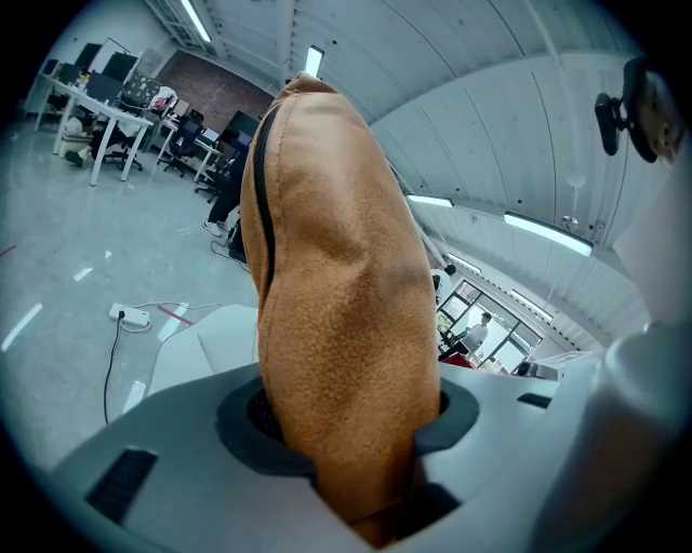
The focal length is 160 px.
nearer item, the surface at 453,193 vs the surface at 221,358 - The surface at 221,358.
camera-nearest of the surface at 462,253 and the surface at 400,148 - The surface at 400,148.
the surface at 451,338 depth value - 4.39 metres.
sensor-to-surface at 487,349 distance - 3.91 metres.
